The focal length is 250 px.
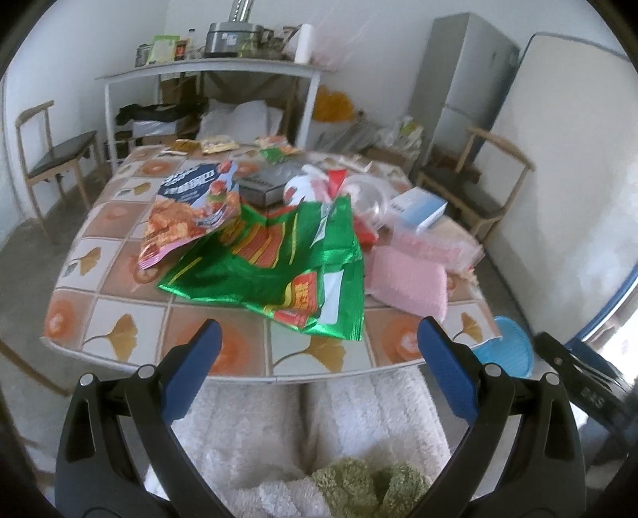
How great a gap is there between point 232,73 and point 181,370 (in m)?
2.065

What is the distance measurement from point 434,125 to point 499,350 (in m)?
1.572

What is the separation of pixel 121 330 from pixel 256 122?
1.493 metres

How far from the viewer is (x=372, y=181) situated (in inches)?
12.94

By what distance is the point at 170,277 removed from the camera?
0.721ft

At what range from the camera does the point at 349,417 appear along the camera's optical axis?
0.220 m

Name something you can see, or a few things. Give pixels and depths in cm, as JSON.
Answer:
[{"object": "large green snack bag", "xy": [279, 263], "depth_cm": 27.0}, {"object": "white shelf table", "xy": [207, 65], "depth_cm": 70.3}, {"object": "fridge", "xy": [467, 84], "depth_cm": 123.2}, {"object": "pink cloth", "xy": [411, 281], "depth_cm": 27.2}, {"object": "tiled table", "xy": [132, 323], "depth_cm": 17.9}]

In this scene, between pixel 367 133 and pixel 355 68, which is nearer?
pixel 367 133

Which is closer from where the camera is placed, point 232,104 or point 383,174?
point 383,174

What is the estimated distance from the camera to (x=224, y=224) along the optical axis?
9.46 inches

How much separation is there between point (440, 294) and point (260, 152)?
50.1cm

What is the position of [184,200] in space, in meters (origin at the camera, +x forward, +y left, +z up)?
(0.279, 0.177, 0.069)

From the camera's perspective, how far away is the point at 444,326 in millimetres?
263

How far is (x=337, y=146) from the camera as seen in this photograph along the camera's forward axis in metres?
1.429

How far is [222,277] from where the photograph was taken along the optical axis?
24.4cm

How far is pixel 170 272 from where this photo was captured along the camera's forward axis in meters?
0.229

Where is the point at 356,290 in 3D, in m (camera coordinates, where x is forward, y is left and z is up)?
(0.181, -0.027, -0.027)

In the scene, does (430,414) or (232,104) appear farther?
(232,104)
